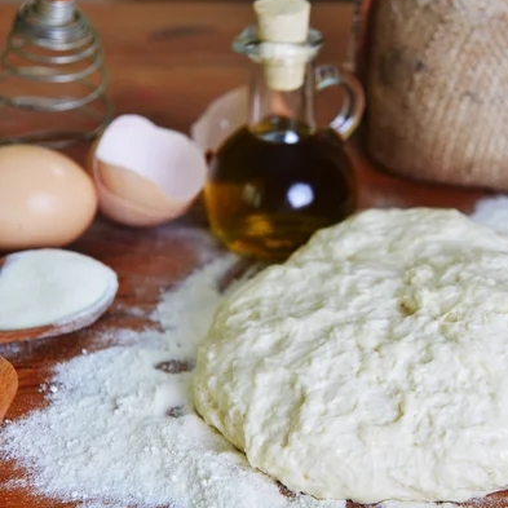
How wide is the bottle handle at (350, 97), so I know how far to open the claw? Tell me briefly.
About 21 mm.
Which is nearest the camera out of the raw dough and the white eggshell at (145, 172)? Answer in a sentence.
The raw dough is nearer the lens.
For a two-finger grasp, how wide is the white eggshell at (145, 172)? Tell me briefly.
Something like 45 mm.
